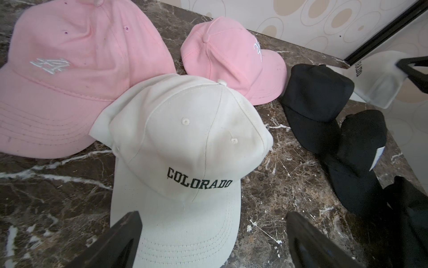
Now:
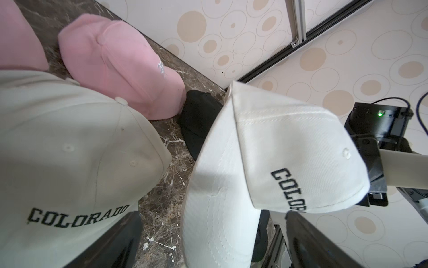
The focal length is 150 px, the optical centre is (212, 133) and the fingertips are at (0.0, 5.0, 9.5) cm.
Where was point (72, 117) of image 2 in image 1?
[187, 98]
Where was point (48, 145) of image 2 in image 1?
[173, 120]
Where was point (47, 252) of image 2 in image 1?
[177, 202]
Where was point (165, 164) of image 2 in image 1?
[266, 144]
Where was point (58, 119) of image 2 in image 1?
[179, 100]
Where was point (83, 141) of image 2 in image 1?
[195, 116]
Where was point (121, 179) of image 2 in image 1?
[224, 154]
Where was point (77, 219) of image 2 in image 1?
[193, 182]
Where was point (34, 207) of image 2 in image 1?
[169, 167]
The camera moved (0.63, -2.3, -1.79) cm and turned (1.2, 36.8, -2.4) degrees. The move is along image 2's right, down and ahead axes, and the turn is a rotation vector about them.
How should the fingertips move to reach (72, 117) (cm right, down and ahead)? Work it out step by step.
In image 1: (187, 98)
Lens distortion: small
Without the rotation = (187, 98) rotated by (-1.2, -36.8, 2.4) degrees = (58, 83)
Disparity in y = 83 - 117 = -34 px
Pixels from centre = 83 - 133 = -50 px
Depth = (focal length · move down - pixels from centre · move ahead) / disparity = (150 · (-2.3) - (-50) · (-1.79)) / (-34) = (-345 - 89.5) / (-34) = -434.5 / (-34) = 12.8 cm
Right of the camera ≈ -12.0 cm
Down from the camera ≈ -1.2 cm
From the fingertips = (right, down, depth) - fingertips = (-12.0, -1.2, 12.8) - (0.0, 5.0, 9.5) = (-12.0, -6.2, 3.3) cm
If I closed now, would that point be between the fingertips? no
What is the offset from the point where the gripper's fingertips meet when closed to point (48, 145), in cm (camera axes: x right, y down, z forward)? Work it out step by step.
In image 1: (173, 120)
Lens distortion: small
Without the rotation = (173, 120) rotated by (-1.2, -36.8, 2.4) degrees = (26, 112)
Disparity in y = 112 - 145 = -33 px
Pixels from centre = 112 - 133 = -21 px
Depth = (focal length · move down - pixels from centre · move ahead) / disparity = (150 · (-2.3) - (-21) · (-1.79)) / (-33) = (-345 - 37.59) / (-33) = -382.59 / (-33) = 11.6 cm
Right of the camera = (x - centre x) · depth / focal length = (48 - 212) · 11.6 / 150 = -12.7 cm
Down from the camera = (y - centre y) · depth / focal length = (145 - 133) · 11.6 / 150 = 0.9 cm
From the fingertips = (right, down, depth) - fingertips = (-12.7, 0.9, 11.6) - (0.0, 5.0, 9.5) = (-12.7, -4.1, 2.1) cm
If I closed now, would that point be between the fingertips? no
